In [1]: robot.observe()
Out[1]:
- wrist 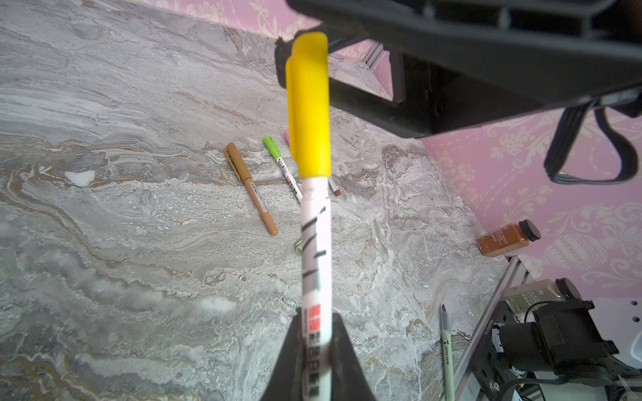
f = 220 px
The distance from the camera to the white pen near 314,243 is 0.071 meters.
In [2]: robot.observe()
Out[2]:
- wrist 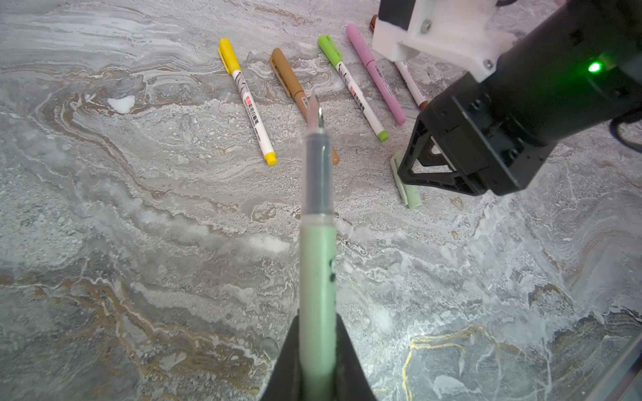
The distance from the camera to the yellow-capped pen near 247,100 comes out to 0.219 meters.
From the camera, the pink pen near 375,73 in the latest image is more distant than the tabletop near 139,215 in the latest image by 0.087 meters.
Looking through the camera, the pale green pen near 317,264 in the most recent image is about 0.065 meters away.
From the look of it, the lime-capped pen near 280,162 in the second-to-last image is 0.349 meters from the camera.
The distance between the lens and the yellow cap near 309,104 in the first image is 0.070 meters.
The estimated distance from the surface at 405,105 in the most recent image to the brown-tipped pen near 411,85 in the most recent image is 0.024 meters.
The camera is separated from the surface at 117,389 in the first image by 0.170 meters.
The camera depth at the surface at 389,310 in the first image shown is 0.324 meters.
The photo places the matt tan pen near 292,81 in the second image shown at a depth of 0.236 meters.
